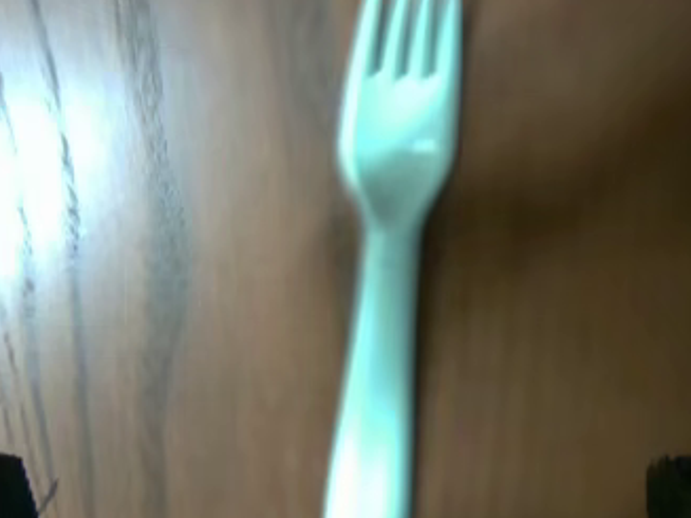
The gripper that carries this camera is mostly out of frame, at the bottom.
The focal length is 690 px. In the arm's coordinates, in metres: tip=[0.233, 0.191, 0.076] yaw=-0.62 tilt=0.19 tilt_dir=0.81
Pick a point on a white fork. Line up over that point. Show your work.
White fork: pixel (400, 94)
Spot straight below the gripper: (319, 289)
Offset right in the image ≈ 0.018 m
Offset up in the image ≈ 0.051 m
Image right, in the arm's axes = (cos(yaw), sin(yaw)) = (cos(-0.62), sin(-0.62)) = (0.814, -0.581)
Image up, in the arm's axes = (-sin(yaw), cos(yaw)) = (0.581, 0.814)
Move = offset right · image right + offset up · image up = 0.018 · (0.814, -0.581) + 0.051 · (0.581, 0.814) = (0.044, 0.031) m
Goal = tip + move = (0.233, 0.191) + (0.044, 0.031) = (0.277, 0.222) m
Distance to move = √(0.044² + 0.031²) = 0.054 m
Lined up before the move (within 0.02 m)? 0.054 ≥ 0.02, so no
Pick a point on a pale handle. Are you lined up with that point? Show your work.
Pale handle: pixel (366, 506)
Spot straight below the gripper: (319, 289)
Offset right in the image ≈ 0.013 m
Offset up in the image ≈ -0.063 m
Image right, in the arm's axes = (cos(yaw), sin(yaw)) = (cos(-0.62), sin(-0.62)) = (0.814, -0.581)
Image up, in the arm's axes = (-sin(yaw), cos(yaw)) = (0.581, 0.814)
Move = offset right · image right + offset up · image up = 0.013 · (0.814, -0.581) + (-0.063) · (0.581, 0.814) = (-0.026, -0.059) m
Goal = tip + move = (0.233, 0.191) + (-0.026, -0.059) = (0.207, 0.132) m
Distance to move = √((-0.026)² + (-0.059)²) = 0.064 m
Lined up (within 0.02 m)? 0.064 ≥ 0.02, so no
